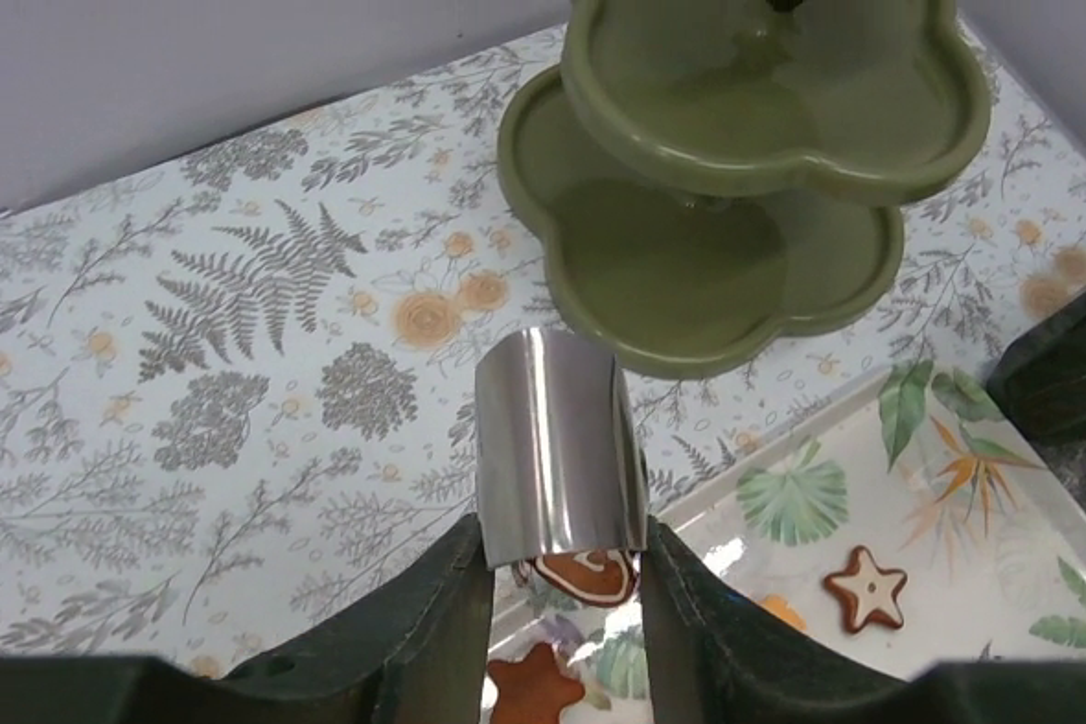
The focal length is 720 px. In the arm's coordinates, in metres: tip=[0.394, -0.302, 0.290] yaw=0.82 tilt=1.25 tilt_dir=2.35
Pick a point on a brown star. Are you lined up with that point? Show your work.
Brown star: pixel (534, 686)
Where the gripper would land if lowered straight down: (567, 536)
Offset right in the image: about 0.009 m, after correcting for the viewing angle (in raw pixels, the point is left of the landing spot)
Offset up in the image: about -0.018 m
Image right, in the arm's axes = (cos(yaw), sin(yaw)) = (cos(0.82), sin(0.82)) = (0.682, 0.731)
Image up, in the arm's axes = (-sin(yaw), cos(yaw)) = (-0.731, 0.682)
Move = offset right * image right + offset up * image up = 0.009 * (0.682, 0.731) + (-0.018) * (-0.731, 0.682) = (0.019, -0.006) m
Target = tip + move = (0.394, -0.302) + (0.019, -0.006) = (0.413, -0.308) m
Length of the move = sqrt(0.019^2 + (-0.006)^2) = 0.01992 m
Lined up (within 0.02 m)? 0.01992 < 0.02, so yes
